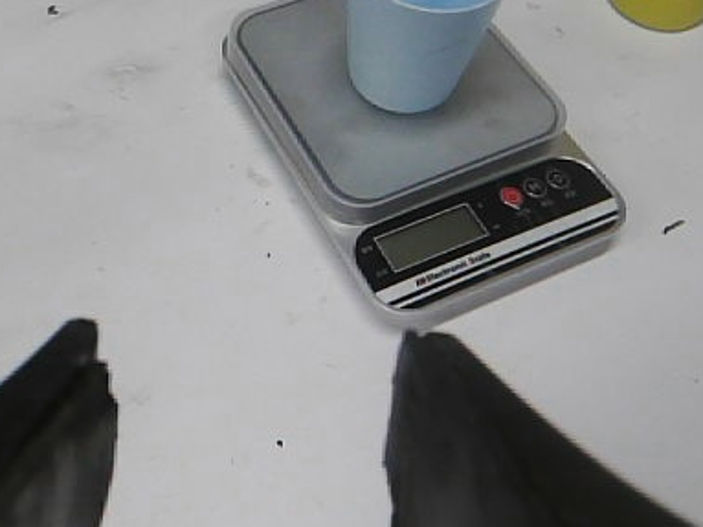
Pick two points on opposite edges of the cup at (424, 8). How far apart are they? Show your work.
Real size ≈ 6.8 cm
Opposite edges: (347, 8), (496, 8)
Size in pixels = 496 - 347 = 149 px
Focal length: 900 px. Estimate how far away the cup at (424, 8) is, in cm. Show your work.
Distance from the camera = focal length · real size / size in pixels = 900 · 6.8 / 149 = 41.1 cm
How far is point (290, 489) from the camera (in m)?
0.38
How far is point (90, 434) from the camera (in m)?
0.11
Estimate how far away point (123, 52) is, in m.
0.53
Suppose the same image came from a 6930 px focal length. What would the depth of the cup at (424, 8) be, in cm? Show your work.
Distance from the camera = focal length · real size / size in pixels = 6930 · 6.8 / 149 = 316.3 cm
